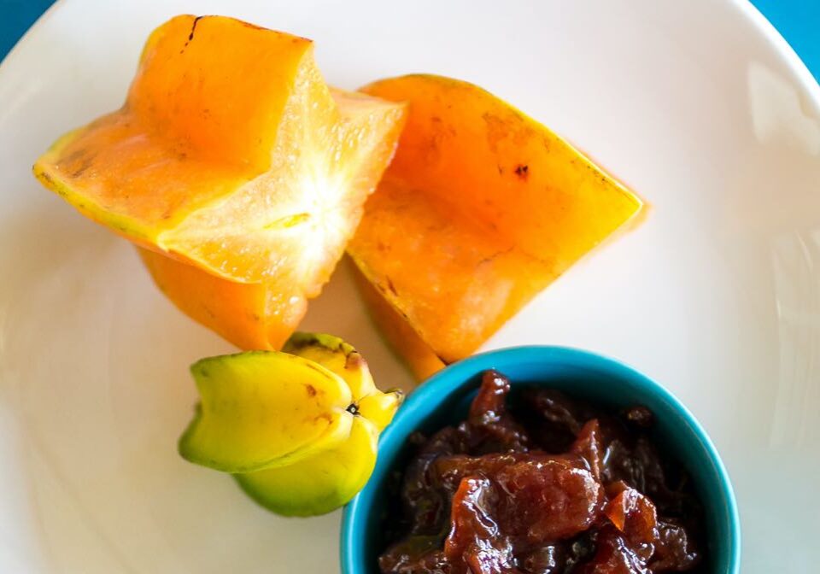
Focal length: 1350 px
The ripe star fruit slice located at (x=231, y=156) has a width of 6.3 centimetres.
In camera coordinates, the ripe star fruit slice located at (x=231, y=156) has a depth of 25.8 centimetres.
